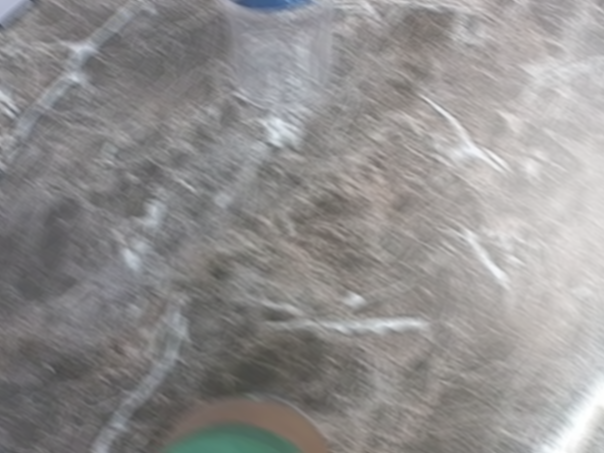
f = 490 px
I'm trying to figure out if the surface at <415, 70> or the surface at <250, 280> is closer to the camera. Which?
the surface at <250, 280>

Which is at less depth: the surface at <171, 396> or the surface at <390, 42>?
the surface at <171, 396>

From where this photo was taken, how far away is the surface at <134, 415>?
0.240 m

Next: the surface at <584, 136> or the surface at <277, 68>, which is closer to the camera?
the surface at <277, 68>

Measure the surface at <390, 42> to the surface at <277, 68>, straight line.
0.107 m

